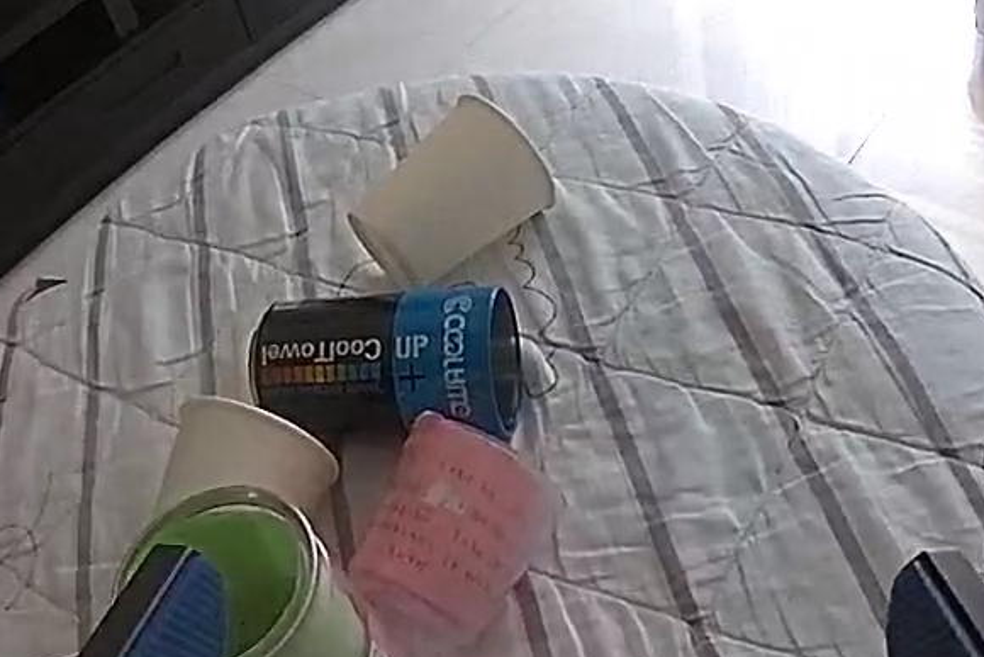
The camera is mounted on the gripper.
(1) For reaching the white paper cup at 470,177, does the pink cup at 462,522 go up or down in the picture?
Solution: up
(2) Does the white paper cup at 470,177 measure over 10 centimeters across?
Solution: no
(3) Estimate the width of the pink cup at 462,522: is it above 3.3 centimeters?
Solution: yes
